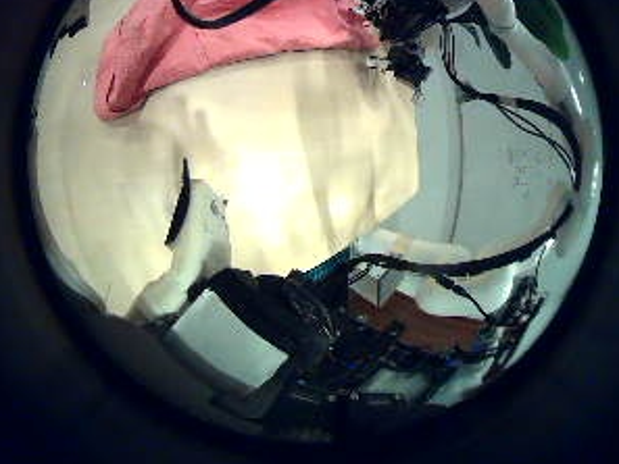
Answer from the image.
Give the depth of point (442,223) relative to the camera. The z-distance from the camera to point (442,223) is 97.9cm.
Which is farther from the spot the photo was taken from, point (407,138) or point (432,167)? When point (407,138) and point (432,167) are compared by camera distance, the farther is point (432,167).
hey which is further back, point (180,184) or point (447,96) Depth comparison of point (180,184) and point (447,96): the farther is point (447,96).
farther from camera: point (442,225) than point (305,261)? Yes
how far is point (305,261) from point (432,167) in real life Point (305,261) lies at a distance from point (432,167) of about 103.7cm.
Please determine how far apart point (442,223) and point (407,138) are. Measured in 3D, the distance from point (442,223) to point (407,138) is 87.9cm.
